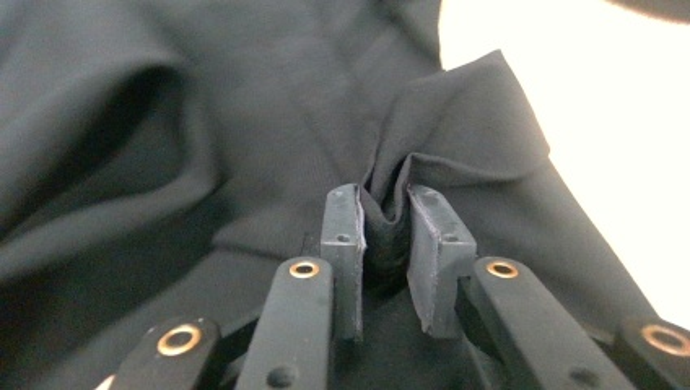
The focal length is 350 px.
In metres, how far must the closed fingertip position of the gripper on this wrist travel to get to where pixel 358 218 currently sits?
0.024

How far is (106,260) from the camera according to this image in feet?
0.394

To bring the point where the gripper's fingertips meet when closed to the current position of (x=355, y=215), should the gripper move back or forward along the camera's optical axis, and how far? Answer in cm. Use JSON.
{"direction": "back", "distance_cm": 2.3}

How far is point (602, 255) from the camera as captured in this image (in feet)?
0.335

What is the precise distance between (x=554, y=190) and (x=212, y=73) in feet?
0.503

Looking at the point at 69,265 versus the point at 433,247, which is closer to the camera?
the point at 433,247

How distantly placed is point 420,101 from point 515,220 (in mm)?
52

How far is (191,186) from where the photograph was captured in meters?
0.138

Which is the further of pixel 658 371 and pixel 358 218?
pixel 358 218

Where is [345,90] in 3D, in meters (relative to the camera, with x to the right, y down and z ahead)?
(0.000, -0.047, 0.159)

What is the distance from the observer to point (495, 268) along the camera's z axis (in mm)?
72

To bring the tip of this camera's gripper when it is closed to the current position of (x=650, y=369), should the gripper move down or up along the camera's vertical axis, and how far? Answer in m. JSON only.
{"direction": "down", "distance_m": 0.019}

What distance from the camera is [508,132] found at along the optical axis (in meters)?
0.126

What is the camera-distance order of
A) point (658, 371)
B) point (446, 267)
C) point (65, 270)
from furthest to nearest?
point (65, 270) > point (446, 267) > point (658, 371)

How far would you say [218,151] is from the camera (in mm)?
153

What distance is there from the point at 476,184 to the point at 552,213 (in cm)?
2.6

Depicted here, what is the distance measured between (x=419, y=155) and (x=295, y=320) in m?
0.079

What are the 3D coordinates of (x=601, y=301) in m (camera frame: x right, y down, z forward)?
(0.071, 0.030, 0.098)

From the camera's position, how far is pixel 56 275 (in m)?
0.115

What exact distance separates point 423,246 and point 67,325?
0.116m

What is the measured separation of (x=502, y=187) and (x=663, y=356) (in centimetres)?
7.7

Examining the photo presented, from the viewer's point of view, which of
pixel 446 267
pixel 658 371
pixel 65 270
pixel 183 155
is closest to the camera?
pixel 658 371

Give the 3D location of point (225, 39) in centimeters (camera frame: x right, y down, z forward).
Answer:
(-5.9, -7.7, 17.4)

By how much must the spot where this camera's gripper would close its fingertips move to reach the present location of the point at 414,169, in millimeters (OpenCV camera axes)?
(15, -16, 11)

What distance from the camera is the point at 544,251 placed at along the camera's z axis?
0.362ft

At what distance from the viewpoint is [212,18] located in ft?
0.580

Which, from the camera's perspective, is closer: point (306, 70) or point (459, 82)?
point (459, 82)
